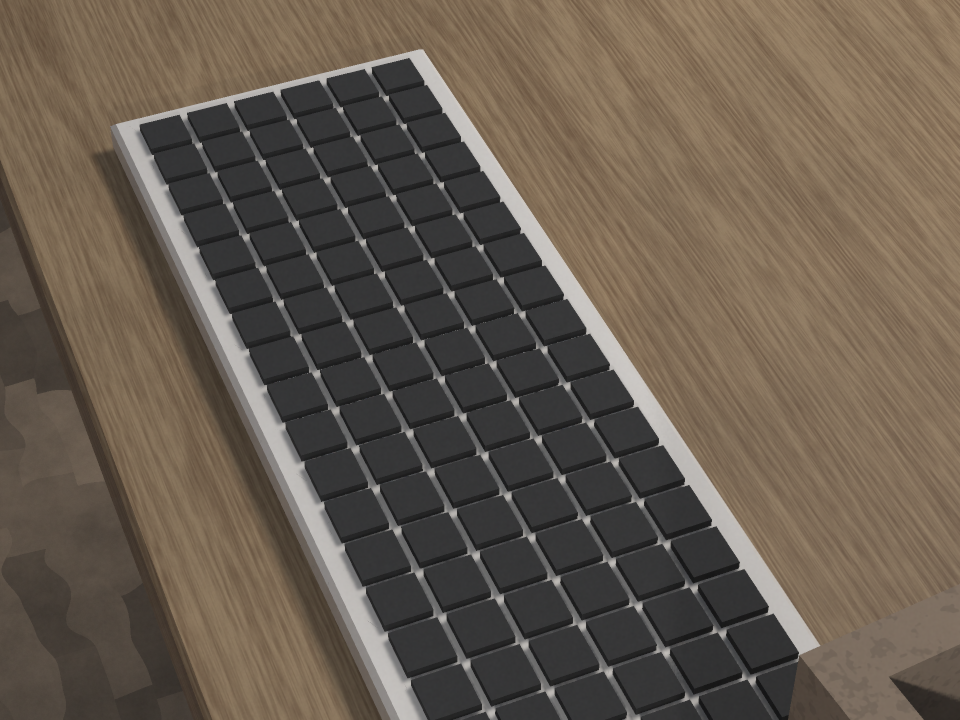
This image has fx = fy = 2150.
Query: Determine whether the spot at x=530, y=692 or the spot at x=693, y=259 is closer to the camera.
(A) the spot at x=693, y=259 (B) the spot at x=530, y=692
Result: B
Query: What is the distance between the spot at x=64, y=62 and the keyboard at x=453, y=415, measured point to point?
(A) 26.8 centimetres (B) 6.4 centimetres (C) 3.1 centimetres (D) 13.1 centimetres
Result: A
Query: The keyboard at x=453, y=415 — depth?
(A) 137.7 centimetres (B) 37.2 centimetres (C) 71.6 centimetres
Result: C
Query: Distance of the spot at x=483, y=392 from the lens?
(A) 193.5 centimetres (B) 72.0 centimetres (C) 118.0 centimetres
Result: B
